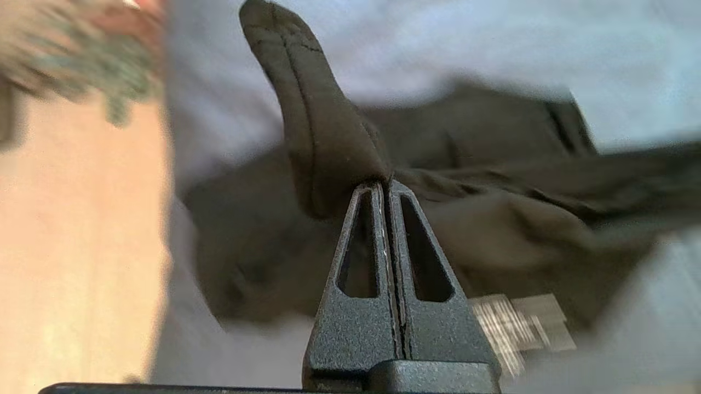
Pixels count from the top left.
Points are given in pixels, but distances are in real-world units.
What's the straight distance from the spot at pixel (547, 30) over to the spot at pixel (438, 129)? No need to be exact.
10 in.
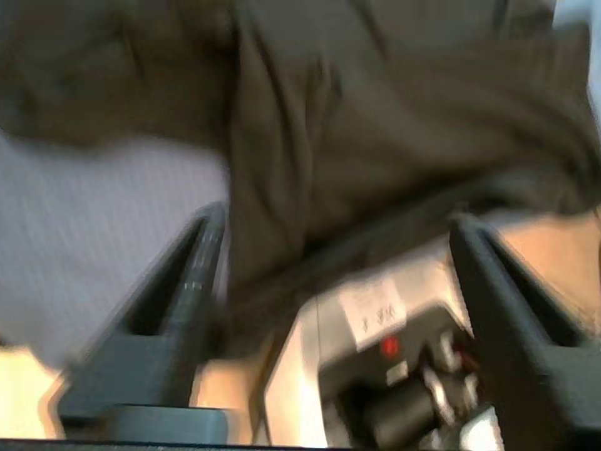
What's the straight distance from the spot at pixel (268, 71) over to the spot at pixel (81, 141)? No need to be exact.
5 in.
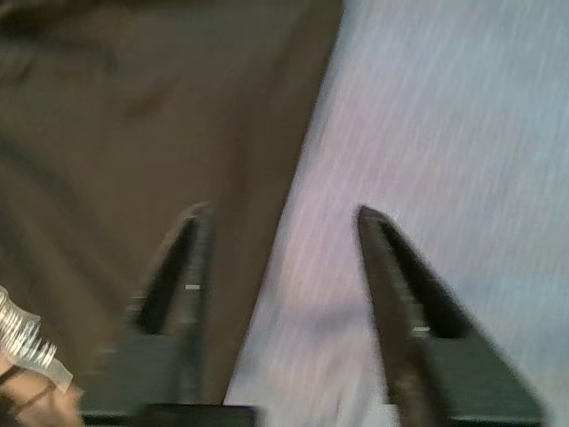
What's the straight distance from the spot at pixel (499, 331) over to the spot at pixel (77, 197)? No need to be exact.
10 in.
